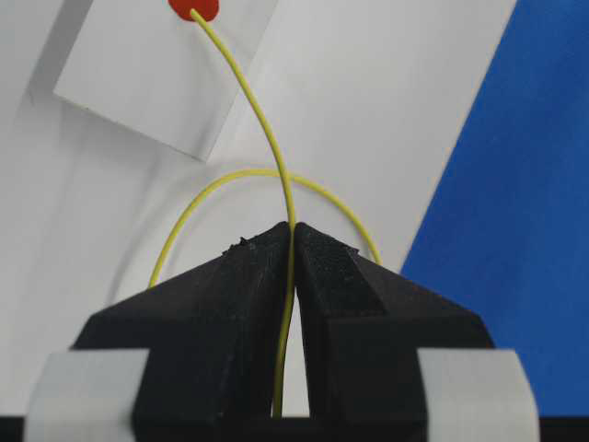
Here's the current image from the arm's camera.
(1) What depth would a depth sensor at the camera report for the white board at <386, 102>?
Solution: About 0.227 m from the camera.
(2) Which one's further back, the spot at pixel <358, 158> or the spot at pixel <180, 304>?
Solution: The farther one is the spot at pixel <358, 158>.
(3) How far back from the lens is the spot at pixel <439, 45>?
Solution: The spot at pixel <439, 45> sits about 0.229 m away.
